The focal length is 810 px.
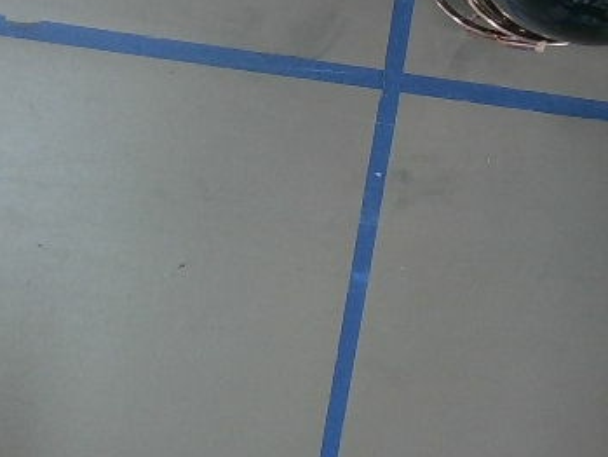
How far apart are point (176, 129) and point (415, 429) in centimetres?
20.9

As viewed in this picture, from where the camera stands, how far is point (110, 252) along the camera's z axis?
422 millimetres

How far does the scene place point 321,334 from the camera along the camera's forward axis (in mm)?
436

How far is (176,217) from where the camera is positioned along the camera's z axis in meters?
0.418

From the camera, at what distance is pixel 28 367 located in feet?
1.441

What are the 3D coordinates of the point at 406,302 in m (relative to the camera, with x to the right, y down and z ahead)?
(0.055, 0.039, 0.431)

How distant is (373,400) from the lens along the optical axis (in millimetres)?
446

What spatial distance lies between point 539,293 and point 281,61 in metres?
0.184

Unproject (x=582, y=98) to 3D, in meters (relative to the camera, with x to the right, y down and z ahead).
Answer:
(0.142, -0.066, 0.402)

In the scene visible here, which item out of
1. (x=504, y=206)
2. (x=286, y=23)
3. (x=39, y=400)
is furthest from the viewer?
(x=39, y=400)

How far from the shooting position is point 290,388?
44.4cm

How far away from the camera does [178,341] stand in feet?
1.430

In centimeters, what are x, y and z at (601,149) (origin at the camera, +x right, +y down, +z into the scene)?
(15.4, -4.1, 40.9)

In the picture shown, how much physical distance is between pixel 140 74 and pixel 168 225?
0.078 metres

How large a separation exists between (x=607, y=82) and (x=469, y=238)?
10.6cm

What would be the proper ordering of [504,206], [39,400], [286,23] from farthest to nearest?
[39,400] → [504,206] → [286,23]

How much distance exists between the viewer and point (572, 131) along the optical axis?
1.334 feet

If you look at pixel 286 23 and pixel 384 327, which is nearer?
pixel 286 23

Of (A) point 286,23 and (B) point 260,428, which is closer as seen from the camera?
(A) point 286,23

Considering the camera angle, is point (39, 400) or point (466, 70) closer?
point (466, 70)

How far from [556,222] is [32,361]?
28.7cm

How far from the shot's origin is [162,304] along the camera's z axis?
0.430 meters

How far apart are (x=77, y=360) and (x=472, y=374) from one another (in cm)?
21.3
